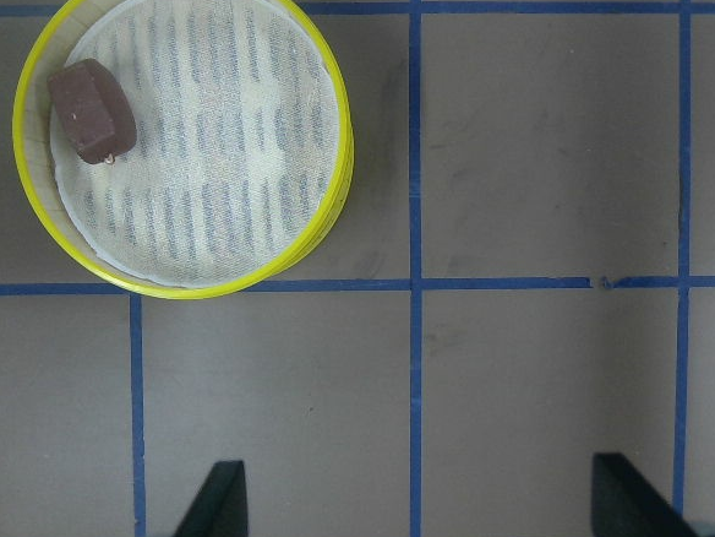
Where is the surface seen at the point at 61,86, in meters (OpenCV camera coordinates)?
(-0.192, -0.118, 0.370)

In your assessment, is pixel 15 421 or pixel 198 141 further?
pixel 15 421

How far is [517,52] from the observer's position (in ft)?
1.574

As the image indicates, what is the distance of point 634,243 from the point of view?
19.26 inches

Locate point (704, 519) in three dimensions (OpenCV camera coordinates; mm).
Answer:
(316, 228, 506)

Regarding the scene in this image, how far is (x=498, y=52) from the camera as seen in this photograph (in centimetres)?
48.0

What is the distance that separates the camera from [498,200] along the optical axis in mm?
489

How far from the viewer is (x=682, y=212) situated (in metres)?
0.486

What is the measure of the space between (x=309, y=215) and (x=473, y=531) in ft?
1.059

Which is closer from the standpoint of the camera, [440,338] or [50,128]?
[50,128]

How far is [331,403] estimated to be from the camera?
50.4 cm

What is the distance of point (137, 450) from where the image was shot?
509 mm

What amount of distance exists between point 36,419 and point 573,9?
0.589m

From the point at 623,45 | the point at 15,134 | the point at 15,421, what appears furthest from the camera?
the point at 15,421

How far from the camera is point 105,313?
1.645 feet

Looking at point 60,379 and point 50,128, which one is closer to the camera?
point 50,128

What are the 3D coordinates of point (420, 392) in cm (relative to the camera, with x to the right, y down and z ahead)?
(5.6, 11.0, 50.2)

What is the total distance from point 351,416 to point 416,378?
0.067 meters

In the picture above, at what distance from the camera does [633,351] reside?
49.7 cm

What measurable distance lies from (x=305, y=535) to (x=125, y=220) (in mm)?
314

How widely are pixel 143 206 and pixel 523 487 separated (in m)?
0.398

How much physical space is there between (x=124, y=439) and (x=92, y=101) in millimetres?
296

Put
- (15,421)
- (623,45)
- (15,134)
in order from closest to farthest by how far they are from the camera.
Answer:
(15,134) < (623,45) < (15,421)
